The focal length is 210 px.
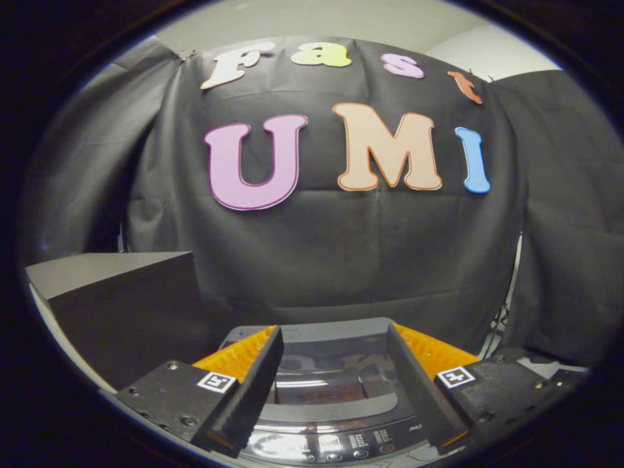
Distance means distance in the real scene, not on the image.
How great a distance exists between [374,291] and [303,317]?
0.728 feet

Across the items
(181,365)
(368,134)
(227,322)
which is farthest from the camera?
(227,322)

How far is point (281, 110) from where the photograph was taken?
0.518 meters

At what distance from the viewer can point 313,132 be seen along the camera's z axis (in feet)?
1.718

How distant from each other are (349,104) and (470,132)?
0.482 m

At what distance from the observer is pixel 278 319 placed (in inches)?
22.70

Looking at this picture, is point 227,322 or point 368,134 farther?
point 227,322

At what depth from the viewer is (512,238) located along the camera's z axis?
578mm

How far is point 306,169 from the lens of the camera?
21.02 inches

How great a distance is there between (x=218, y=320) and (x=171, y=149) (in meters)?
0.636

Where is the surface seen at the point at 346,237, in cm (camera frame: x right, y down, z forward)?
(8.9, 1.0, 55.4)

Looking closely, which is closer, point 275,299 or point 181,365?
point 181,365

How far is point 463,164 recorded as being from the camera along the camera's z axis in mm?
549

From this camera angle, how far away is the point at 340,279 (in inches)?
22.27

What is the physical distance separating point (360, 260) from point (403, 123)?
497 millimetres

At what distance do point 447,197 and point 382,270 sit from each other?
33.4cm

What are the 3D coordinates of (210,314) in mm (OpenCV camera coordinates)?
(-329, 283, 577)

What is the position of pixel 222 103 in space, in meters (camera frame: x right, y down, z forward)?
(-0.302, -0.477, 0.511)

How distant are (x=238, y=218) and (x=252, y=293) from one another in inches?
9.53

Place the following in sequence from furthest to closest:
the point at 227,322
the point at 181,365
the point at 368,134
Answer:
the point at 227,322, the point at 368,134, the point at 181,365

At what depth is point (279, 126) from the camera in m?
0.519

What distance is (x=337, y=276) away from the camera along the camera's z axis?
565 mm
